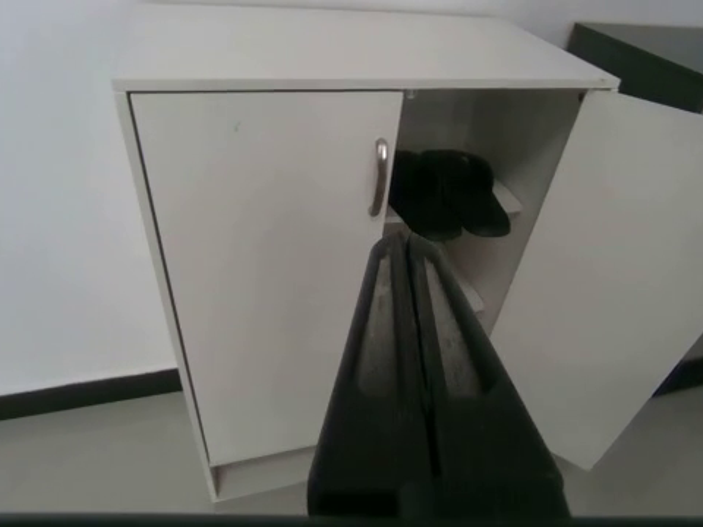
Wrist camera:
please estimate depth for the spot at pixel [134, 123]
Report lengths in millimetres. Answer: Around 369 mm.
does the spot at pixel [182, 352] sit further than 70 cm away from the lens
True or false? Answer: False.
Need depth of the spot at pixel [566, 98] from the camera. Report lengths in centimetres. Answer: Around 51.8 cm.
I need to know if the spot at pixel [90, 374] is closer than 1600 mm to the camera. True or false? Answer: True.
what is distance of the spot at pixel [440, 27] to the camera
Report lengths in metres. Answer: Around 0.572 m.
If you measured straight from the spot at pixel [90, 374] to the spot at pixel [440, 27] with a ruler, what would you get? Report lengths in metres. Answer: Around 0.805 m.
